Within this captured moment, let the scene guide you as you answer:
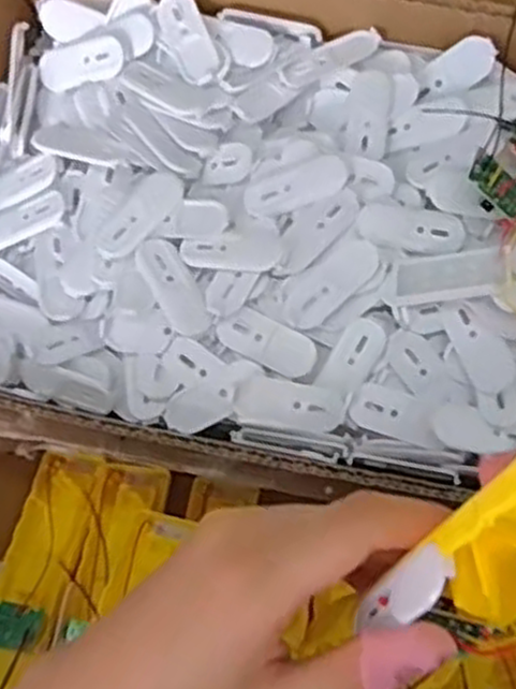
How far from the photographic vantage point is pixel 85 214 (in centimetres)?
40.1

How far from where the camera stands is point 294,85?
40.5cm

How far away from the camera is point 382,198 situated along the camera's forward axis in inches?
14.64

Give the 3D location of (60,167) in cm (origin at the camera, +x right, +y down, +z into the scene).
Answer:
(-9.0, -8.1, 41.0)

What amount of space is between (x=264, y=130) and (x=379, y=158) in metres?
0.06

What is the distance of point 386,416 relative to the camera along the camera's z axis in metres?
0.34

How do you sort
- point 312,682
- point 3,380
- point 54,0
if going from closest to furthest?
1. point 312,682
2. point 3,380
3. point 54,0

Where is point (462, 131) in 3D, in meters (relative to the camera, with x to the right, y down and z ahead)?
(0.096, -0.097, 0.375)

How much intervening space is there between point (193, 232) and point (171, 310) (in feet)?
0.12

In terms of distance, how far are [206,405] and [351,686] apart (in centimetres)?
17.1

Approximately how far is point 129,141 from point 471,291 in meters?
0.18

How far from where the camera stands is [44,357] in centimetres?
38.6

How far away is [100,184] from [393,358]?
0.17 metres

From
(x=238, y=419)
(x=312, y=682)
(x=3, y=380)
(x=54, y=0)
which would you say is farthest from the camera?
(x=54, y=0)

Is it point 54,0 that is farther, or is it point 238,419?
point 54,0

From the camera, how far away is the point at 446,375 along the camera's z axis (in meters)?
0.34

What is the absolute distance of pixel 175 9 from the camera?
1.381ft

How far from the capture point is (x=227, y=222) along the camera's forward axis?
1.243 feet

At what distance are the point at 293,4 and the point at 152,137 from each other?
0.09 m

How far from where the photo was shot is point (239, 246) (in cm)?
37.4

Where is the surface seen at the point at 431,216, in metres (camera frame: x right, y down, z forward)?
(0.080, -0.057, 0.365)

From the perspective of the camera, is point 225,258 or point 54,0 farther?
point 54,0
